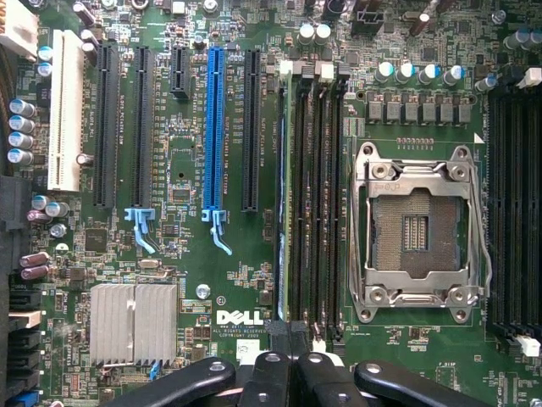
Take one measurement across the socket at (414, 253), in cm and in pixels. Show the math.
Actual span ≈ 8.3 cm
Endpoints: (414, 307), (415, 160)
Span in the image = √((415 - 414)² + (307 - 160)²) = 147 px
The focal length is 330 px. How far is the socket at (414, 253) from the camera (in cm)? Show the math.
Distance = focal length × actual span / span in the image = 330 × 8.3 / 147 = 18.6 cm
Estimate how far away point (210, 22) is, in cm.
19.3
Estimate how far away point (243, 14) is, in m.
0.19
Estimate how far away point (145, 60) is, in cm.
18.3
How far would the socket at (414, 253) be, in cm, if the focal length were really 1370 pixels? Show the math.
Distance = focal length × actual span / span in the image = 1370 × 8.3 / 147 = 77.4 cm
